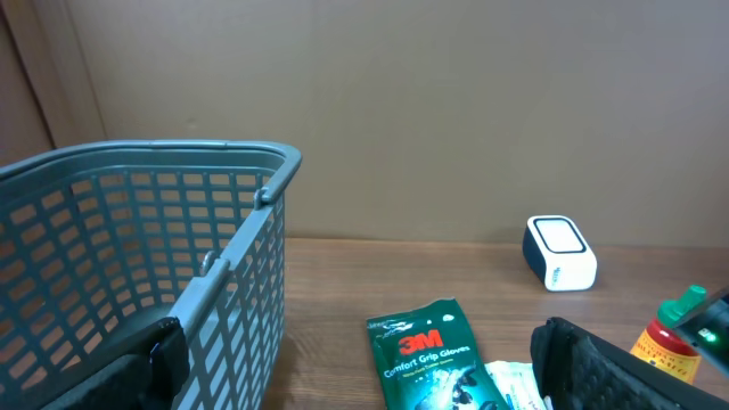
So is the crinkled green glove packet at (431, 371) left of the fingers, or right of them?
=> Right.
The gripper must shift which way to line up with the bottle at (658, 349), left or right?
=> Right.
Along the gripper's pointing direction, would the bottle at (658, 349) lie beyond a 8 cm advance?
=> Yep.
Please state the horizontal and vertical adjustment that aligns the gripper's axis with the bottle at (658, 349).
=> Right 27.7 cm, down 20.1 cm.
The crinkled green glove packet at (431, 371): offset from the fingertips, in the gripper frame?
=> Right 7.9 cm, down 30.2 cm, forward 23.9 cm.
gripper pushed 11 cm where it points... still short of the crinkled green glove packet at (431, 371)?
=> Yep.
